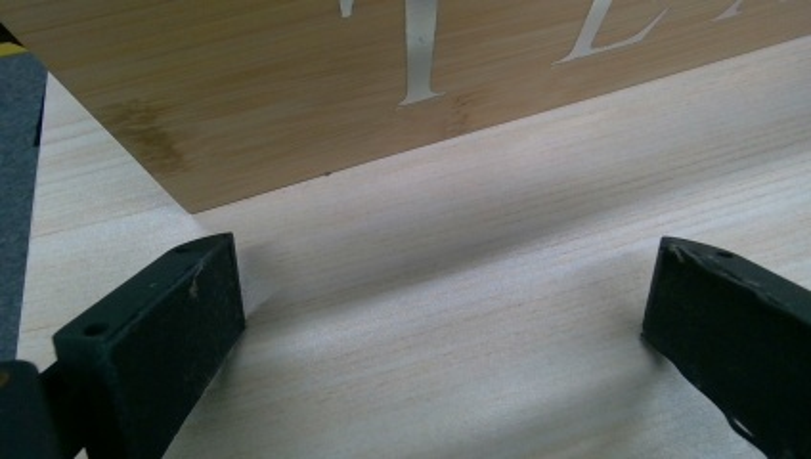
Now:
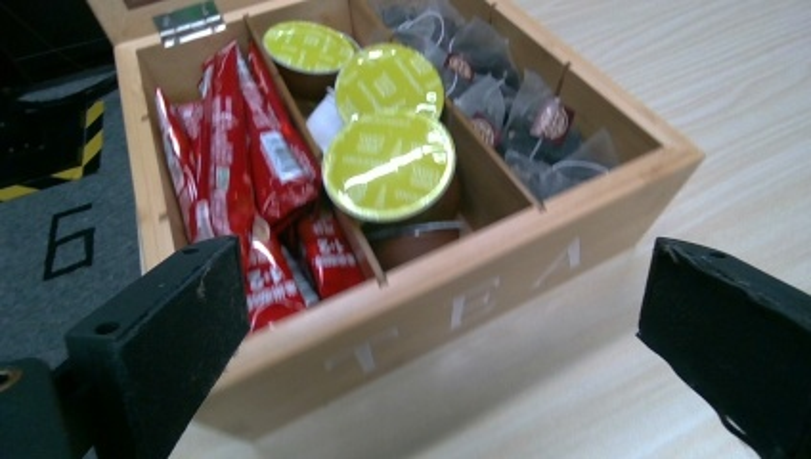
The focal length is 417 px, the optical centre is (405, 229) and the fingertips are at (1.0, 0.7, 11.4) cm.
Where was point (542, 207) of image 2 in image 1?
out of view
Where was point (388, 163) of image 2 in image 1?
out of view
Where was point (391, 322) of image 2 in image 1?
out of view
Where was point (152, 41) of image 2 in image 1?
out of view
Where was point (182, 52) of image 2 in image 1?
out of view
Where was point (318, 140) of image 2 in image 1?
out of view
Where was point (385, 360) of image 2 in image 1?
[448, 88]
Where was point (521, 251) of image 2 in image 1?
out of view
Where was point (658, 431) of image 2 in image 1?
out of view
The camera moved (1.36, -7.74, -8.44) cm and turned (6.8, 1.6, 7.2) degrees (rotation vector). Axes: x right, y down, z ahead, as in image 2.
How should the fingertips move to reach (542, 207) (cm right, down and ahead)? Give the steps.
Same point in image 1: out of view, so can't triangulate
Depth by eye: about 16.7 cm
Right of the camera = (x - centre x) * depth / focal length = (542 - 405) * 16.7 / 417 = 5.5 cm
Down from the camera = (y - centre y) * depth / focal length = (207 - 229) * 16.7 / 417 = -0.9 cm
From the fingertips = (right, down, depth) - fingertips = (5.5, -0.9, 16.7) - (1.0, 0.7, 11.4) = (4.5, -1.6, 5.3) cm
Between the fingers? no
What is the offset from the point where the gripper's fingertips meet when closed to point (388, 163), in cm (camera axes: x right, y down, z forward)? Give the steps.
Same point in image 1: out of view, so can't triangulate
Depth by eye: about 16.8 cm
Right of the camera = (x - centre x) * depth / focal length = (388 - 405) * 16.8 / 417 = -0.7 cm
Down from the camera = (y - centre y) * depth / focal length = (163 - 229) * 16.8 / 417 = -2.7 cm
From the fingertips = (right, down, depth) - fingertips = (-0.7, -2.7, 16.8) - (1.0, 0.7, 11.4) = (-1.7, -3.4, 5.4) cm
Between the fingers? no
